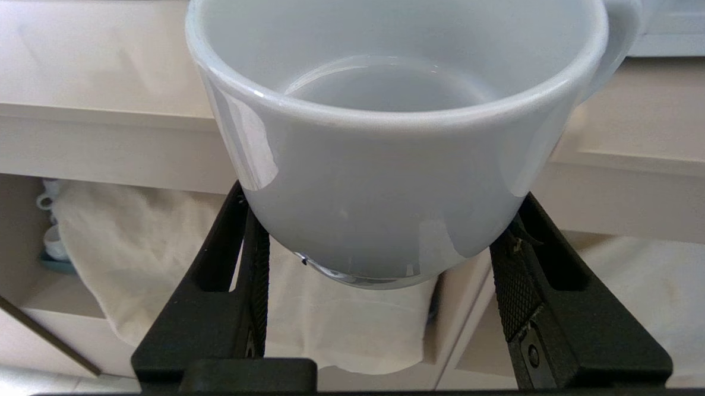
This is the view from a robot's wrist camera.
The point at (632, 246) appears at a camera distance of 20.2 inches.
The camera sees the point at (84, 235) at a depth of 27.2 inches.
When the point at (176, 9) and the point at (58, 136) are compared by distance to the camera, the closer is the point at (58, 136).
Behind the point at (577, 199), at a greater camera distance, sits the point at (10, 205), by 14.6 inches.
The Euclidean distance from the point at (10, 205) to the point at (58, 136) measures 19.9 inches.
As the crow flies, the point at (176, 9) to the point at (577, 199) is 19.7 inches.
